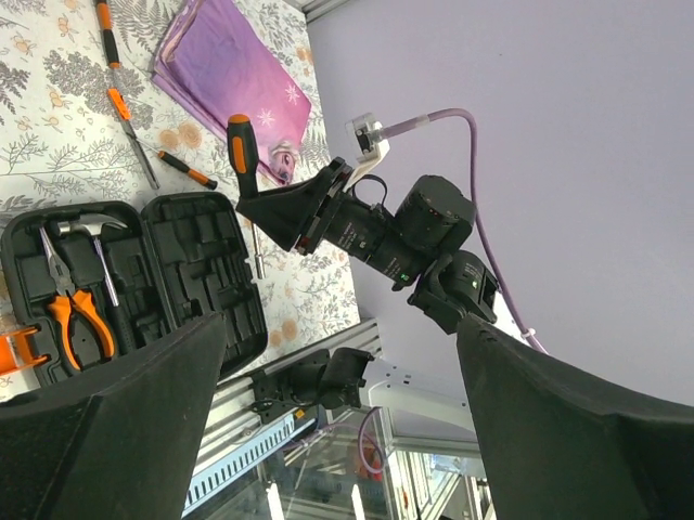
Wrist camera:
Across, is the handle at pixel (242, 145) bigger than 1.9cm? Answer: yes
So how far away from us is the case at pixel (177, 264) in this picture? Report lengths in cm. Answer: about 54.9cm
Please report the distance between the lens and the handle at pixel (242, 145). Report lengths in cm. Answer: about 43.5cm
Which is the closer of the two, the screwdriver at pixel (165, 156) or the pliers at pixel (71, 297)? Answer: the pliers
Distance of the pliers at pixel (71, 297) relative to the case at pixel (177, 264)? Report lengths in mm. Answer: about 135mm
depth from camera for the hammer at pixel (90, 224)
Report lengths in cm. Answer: about 45.9cm
